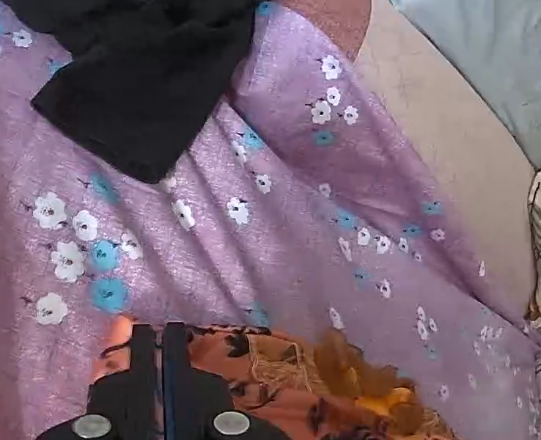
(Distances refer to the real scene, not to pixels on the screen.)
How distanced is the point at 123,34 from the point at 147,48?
24 millimetres

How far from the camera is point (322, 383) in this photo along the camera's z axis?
331 millimetres

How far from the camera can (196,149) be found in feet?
1.261

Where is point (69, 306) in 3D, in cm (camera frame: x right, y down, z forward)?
(-11.4, 5.1, 23.6)

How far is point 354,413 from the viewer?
0.936 ft

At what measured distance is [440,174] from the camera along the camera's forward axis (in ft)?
1.825

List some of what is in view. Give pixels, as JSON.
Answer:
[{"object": "orange patterned garment", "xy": [307, 397]}, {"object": "orange black-patterned cloth", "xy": [364, 411]}]

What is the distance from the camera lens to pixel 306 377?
1.058 ft

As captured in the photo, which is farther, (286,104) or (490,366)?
(490,366)

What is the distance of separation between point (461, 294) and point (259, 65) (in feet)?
1.400

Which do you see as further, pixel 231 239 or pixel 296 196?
pixel 296 196

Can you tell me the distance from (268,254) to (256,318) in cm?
6.7

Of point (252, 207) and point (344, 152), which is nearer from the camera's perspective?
point (252, 207)

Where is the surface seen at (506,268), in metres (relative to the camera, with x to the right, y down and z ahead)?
(0.395, 0.076, 0.667)

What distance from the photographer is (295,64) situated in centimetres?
46.5

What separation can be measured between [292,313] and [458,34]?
0.485 metres

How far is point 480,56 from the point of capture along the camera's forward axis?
1.987ft

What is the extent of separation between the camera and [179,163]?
0.361 meters
